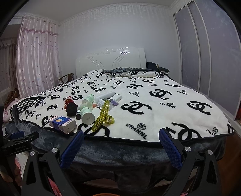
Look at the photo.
Need depth of the pale green bottle seen at (87, 114) from the camera. Round it. Don't use digits.
=> twenty-nine centimetres
What distance is the white headboard seen at (110, 60) from the camera at? Round it. Don't use digits.
=> two hundred one centimetres
Which has the larger distance to the camera, the spot at (94, 174) or the spot at (80, 57)?
=> the spot at (80, 57)
Range to the spot at (79, 86)? Round it. Don't use digits.
=> ninety-two centimetres
